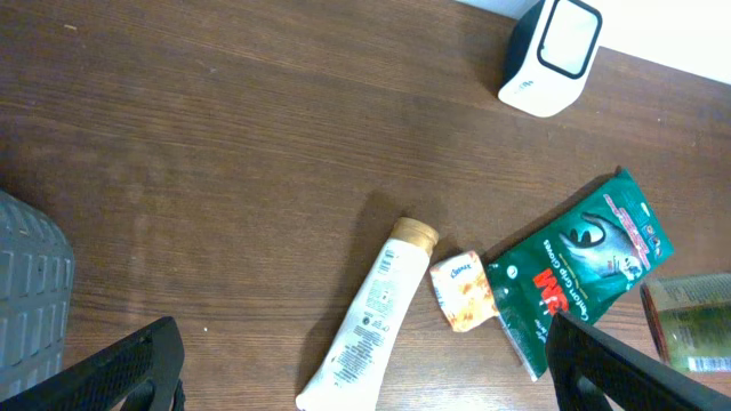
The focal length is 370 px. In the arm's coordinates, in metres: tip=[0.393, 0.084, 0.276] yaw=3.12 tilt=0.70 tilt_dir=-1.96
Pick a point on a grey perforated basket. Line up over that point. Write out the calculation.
Grey perforated basket: pixel (37, 256)
Where the gripper would land: (278, 292)
Gap right in the picture ~ -0.153 m
Gap up in the picture ~ 0.026 m
Picture right, in the arm's axes = (cos(yaw), sin(yaw)) = (cos(3.12), sin(3.12)) = (-1.000, 0.022)
Picture up, in the arm's axes = (-sin(yaw), cos(yaw)) = (-0.022, -1.000)
Move = gap right * picture right + gap up * picture up = -0.153 * (-1.000, 0.022) + 0.026 * (-0.022, -1.000) = (0.152, -0.029) m
Target = tip + move = (0.393, 0.084) + (0.152, -0.029) = (0.545, 0.055) m
Length of the move = sqrt(0.152**2 + (-0.029)**2) = 0.155 m
Already lined up (within 0.02 m)? 0.155 >= 0.02, so no
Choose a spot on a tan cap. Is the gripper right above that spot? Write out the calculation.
Tan cap: pixel (412, 232)
Where the gripper would land: (278, 292)
Gap right in the picture ~ 0.125 m
Gap up in the picture ~ 0.061 m
Picture right, in the arm's axes = (cos(yaw), sin(yaw)) = (cos(3.12), sin(3.12)) = (-1.000, 0.022)
Picture up, in the arm's axes = (-sin(yaw), cos(yaw)) = (-0.022, -1.000)
Move = gap right * picture right + gap up * picture up = 0.125 * (-1.000, 0.022) + 0.061 * (-0.022, -1.000) = (-0.126, -0.058) m
Target = tip + move = (0.393, 0.084) + (-0.126, -0.058) = (0.267, 0.026) m
Length of the move = sqrt((-0.126)**2 + (-0.058)**2) = 0.139 m
Lined up (within 0.02 m)? 0.139 >= 0.02, so no
